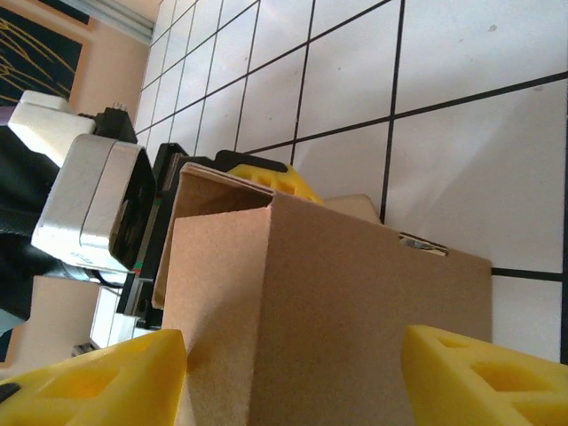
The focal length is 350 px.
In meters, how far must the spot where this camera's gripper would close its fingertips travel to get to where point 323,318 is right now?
0.011

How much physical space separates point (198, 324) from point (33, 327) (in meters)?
0.767

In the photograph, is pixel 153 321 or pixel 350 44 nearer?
pixel 153 321

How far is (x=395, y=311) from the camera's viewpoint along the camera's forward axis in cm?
12.1

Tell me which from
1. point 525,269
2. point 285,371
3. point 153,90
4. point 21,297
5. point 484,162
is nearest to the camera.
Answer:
point 285,371

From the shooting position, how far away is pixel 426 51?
9.25 inches

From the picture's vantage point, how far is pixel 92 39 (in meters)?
0.755

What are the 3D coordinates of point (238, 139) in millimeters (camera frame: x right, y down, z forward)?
(-51, -87, 396)

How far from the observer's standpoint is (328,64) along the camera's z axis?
306 mm

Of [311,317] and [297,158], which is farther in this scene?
[297,158]

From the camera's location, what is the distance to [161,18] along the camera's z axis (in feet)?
2.338

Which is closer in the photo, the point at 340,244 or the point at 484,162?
the point at 340,244

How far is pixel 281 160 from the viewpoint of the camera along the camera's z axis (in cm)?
33.0

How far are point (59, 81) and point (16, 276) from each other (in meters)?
0.662

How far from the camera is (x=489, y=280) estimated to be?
0.179 meters

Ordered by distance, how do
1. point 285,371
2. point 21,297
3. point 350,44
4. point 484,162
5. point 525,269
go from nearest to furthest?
point 285,371 < point 525,269 < point 484,162 < point 21,297 < point 350,44

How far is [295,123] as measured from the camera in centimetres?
32.5

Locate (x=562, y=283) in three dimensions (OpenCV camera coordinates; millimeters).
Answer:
(127, 30, 158)

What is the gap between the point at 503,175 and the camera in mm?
185

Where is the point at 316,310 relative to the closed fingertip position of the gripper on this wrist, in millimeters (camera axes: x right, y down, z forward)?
(7, -9, 2)

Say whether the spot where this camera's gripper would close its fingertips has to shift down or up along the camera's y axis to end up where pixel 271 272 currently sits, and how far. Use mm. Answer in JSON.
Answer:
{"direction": "up", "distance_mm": 21}

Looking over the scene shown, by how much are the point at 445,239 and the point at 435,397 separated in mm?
144

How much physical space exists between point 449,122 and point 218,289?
185mm

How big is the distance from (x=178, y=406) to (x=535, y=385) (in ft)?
0.276

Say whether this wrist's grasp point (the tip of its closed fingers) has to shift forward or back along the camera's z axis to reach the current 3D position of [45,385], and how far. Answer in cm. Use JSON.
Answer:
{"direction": "back", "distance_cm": 2.9}

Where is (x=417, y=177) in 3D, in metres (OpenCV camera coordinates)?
(0.085, -0.025, 0.223)

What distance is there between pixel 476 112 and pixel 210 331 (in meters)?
0.194
